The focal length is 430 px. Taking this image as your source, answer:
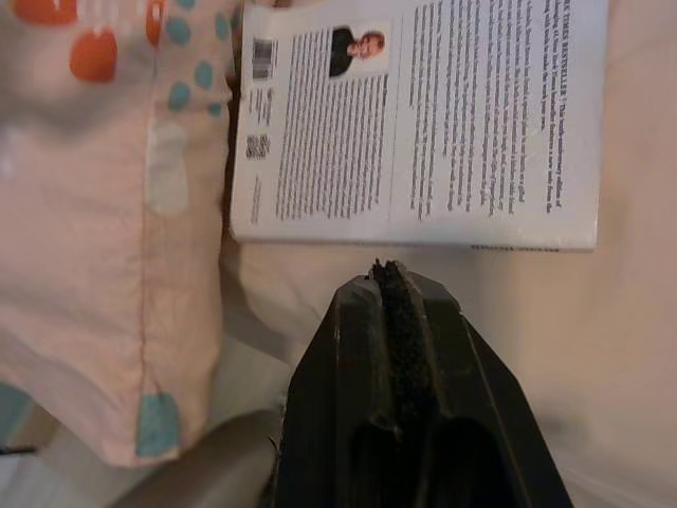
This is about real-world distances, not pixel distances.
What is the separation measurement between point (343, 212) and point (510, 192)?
0.271 ft

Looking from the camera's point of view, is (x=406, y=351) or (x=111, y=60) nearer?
(x=406, y=351)

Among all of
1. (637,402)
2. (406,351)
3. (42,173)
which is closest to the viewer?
(406,351)

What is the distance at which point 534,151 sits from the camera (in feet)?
0.60

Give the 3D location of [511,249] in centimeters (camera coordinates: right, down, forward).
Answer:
(7.4, -0.1, 18.6)

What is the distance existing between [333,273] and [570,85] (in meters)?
0.14

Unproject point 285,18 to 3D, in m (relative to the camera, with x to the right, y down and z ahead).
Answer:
(-0.032, -0.135, 0.252)

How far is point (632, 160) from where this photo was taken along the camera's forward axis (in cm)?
17.3

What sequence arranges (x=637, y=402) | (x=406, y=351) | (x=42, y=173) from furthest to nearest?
(x=42, y=173) → (x=637, y=402) → (x=406, y=351)

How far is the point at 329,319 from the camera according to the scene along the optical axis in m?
0.08

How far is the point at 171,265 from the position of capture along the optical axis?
0.672 feet

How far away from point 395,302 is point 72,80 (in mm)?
194

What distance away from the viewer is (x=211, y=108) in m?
0.23

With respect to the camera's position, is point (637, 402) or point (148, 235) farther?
point (148, 235)

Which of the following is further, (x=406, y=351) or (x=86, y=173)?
(x=86, y=173)

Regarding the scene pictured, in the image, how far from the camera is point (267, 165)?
0.811ft

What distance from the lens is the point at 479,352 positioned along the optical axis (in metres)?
0.07

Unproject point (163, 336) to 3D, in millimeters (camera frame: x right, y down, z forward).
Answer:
(-84, 41, 206)

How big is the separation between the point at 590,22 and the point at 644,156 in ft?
0.20

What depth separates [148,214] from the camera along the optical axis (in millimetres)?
199

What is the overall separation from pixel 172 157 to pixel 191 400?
0.12m

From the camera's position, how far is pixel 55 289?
196mm

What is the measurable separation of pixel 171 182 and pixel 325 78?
0.325 feet
